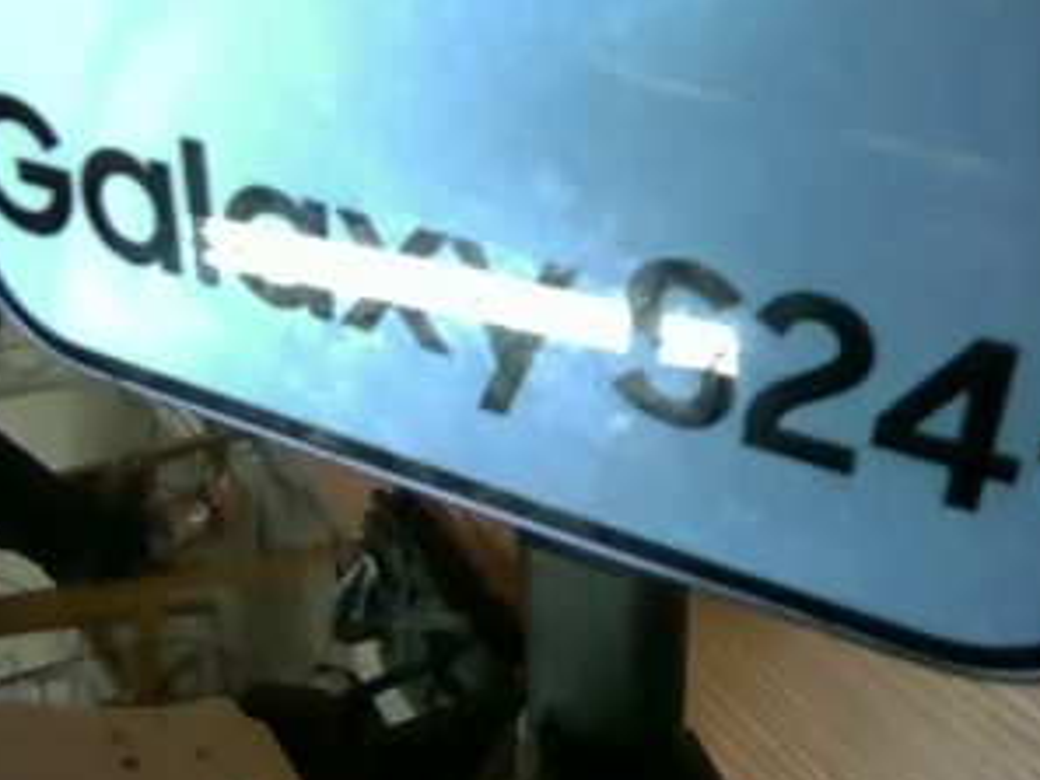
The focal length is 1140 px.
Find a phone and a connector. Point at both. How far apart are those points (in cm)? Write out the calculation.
Phone: at (646, 54), depth ≈ 4.9 cm
Connector: at (600, 655), depth ≈ 8.6 cm
Difference in the image plane ≈ 3.6 cm
Depth difference = 8.6 − 4.9 = 3.7 cm
Straight-line distance = √(difference in the image plane² + depth difference²) = √(3.6² + 3.7²) = 5.2 cm
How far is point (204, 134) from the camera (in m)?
0.06
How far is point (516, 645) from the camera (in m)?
0.51
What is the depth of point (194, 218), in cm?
6.3
